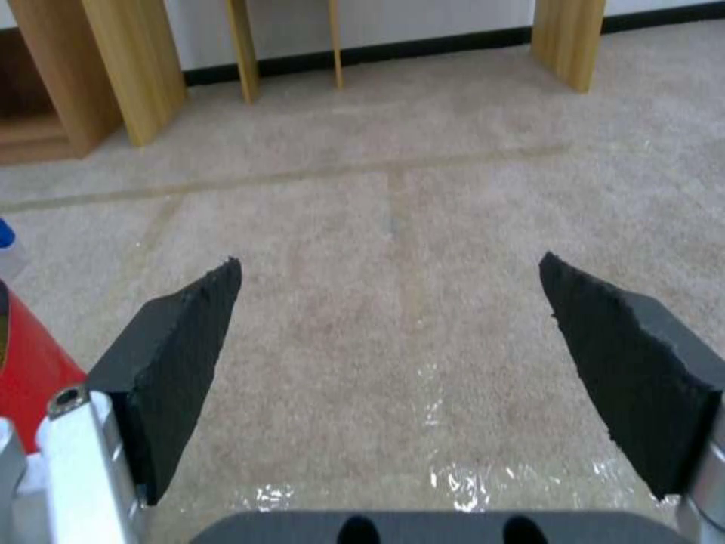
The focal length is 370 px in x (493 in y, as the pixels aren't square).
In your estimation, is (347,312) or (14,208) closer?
(347,312)

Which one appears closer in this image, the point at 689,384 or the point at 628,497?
the point at 689,384

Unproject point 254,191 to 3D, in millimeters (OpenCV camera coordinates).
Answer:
(-263, -150, 879)

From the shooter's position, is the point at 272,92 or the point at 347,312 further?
the point at 272,92

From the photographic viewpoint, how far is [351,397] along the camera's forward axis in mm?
484

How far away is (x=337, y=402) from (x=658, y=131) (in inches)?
36.36

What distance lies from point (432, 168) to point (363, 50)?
2.625ft

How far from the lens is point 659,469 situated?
8.0 centimetres

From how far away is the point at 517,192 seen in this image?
0.766 meters

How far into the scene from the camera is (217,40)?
1.462m

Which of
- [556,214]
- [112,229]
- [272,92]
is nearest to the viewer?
[556,214]

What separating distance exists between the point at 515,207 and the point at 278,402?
531 millimetres

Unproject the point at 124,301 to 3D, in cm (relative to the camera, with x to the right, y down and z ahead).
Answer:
(-43.4, 3.5, 66.1)

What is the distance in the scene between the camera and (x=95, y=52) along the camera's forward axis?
3.977ft

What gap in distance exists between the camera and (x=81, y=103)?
44.54 inches

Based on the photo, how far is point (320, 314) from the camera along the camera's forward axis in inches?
23.20

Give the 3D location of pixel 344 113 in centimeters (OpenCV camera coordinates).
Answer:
(-6.0, -37.9, 115.0)

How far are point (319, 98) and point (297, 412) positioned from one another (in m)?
0.990

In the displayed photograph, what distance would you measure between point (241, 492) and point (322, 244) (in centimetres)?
37.7

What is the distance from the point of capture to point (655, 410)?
0.080m

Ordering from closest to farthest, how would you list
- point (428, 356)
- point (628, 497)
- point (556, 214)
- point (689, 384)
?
1. point (689, 384)
2. point (628, 497)
3. point (428, 356)
4. point (556, 214)

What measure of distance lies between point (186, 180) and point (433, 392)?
2.599ft

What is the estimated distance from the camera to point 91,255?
76.7cm
